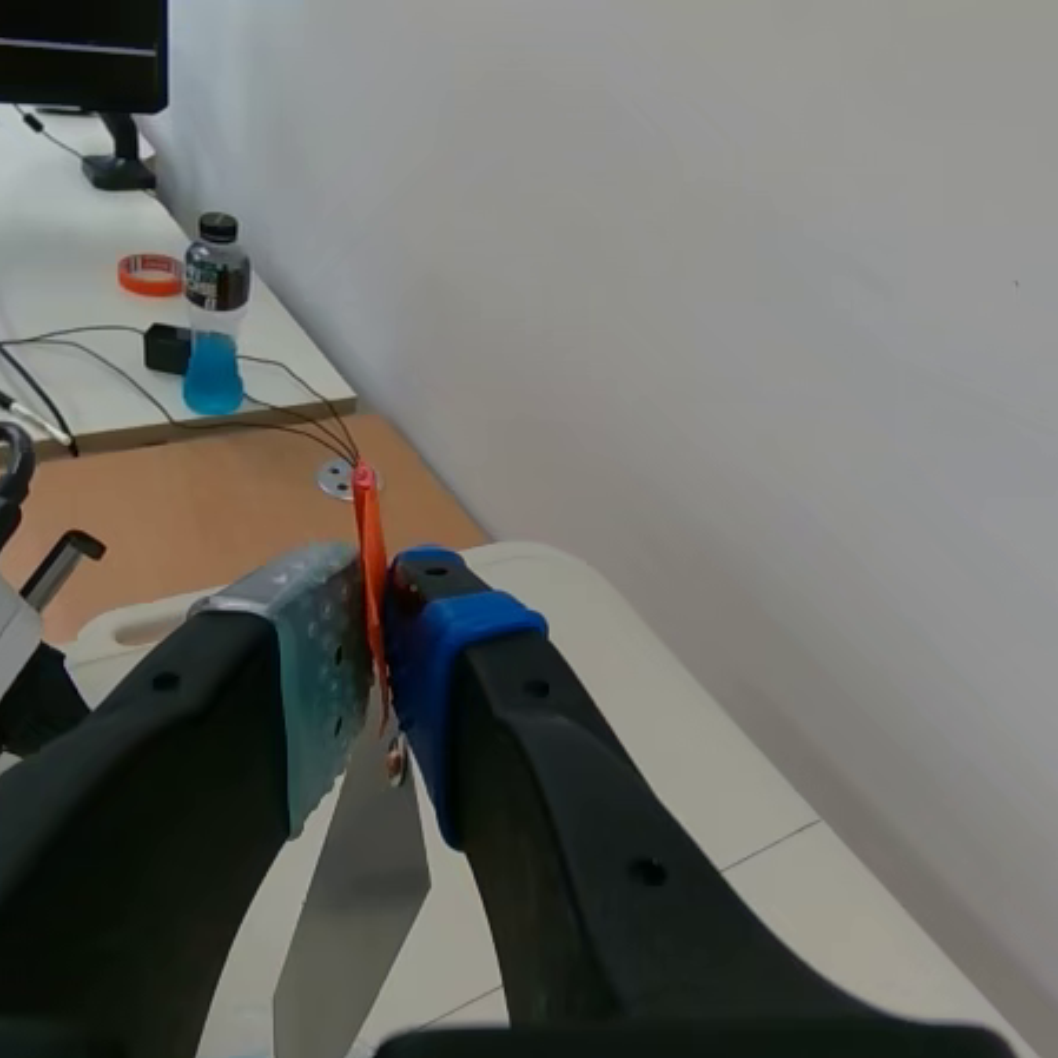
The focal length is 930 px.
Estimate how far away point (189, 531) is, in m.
0.916
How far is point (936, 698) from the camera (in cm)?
61.8
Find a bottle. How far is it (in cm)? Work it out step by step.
Position in the image: (215, 269)
Edges: (217, 213), (217, 413)
Span in pixels = 413 - 213 = 200 px
Actual span: about 22.2 cm
Depth = focal length * actual span / span in pixels = 930 * 22.2 / 200 = 103.2 cm
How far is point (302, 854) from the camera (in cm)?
45.2
